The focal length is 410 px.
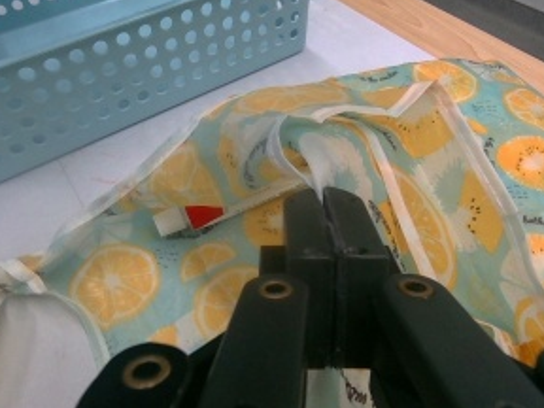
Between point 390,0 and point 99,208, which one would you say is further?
point 390,0

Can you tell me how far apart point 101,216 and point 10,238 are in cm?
6.6

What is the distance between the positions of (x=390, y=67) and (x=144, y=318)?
0.833ft

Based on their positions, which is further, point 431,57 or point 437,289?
point 431,57

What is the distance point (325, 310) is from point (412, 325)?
2.2cm

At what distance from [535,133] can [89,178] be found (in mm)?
309

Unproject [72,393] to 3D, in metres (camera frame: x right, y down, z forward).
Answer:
(-0.096, 0.091, 0.199)

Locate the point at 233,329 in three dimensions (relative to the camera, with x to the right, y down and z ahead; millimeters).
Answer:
(-6, 19, 62)

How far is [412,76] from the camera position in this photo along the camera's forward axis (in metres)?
0.32

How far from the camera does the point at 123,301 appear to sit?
222 mm

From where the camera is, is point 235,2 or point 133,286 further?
point 235,2

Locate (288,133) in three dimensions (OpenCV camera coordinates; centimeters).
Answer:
(0.6, -2.7, 15.5)

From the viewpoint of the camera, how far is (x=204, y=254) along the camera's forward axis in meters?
0.24

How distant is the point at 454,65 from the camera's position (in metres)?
0.33

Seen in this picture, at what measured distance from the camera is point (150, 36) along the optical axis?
0.26 meters

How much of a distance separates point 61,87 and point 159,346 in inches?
9.49

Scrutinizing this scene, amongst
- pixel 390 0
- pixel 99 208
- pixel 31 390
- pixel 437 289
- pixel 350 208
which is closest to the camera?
pixel 437 289

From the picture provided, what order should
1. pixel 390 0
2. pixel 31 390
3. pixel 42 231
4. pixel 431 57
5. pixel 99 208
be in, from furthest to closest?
pixel 390 0 > pixel 431 57 > pixel 42 231 > pixel 99 208 > pixel 31 390

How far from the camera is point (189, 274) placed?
230mm

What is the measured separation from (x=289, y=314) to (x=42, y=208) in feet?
0.83

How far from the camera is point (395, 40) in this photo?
36.4 cm

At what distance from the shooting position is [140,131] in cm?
30.6

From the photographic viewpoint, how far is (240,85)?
1.088 ft
